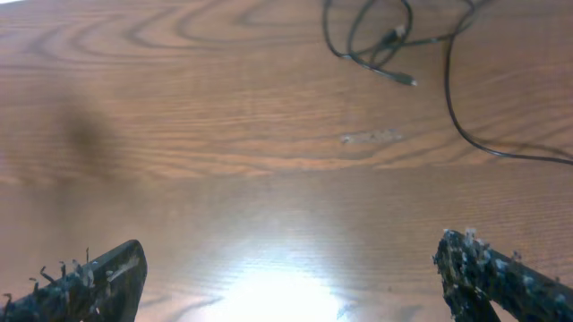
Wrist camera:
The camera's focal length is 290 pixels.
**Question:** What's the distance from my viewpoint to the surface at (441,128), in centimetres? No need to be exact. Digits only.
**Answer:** 39

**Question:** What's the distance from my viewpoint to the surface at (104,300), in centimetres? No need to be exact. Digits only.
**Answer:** 8

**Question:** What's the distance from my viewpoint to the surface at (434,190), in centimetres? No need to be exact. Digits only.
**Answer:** 39

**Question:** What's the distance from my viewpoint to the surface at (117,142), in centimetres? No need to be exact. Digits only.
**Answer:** 48

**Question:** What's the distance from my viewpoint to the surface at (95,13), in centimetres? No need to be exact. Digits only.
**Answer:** 51

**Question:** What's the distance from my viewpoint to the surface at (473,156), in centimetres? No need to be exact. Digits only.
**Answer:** 38

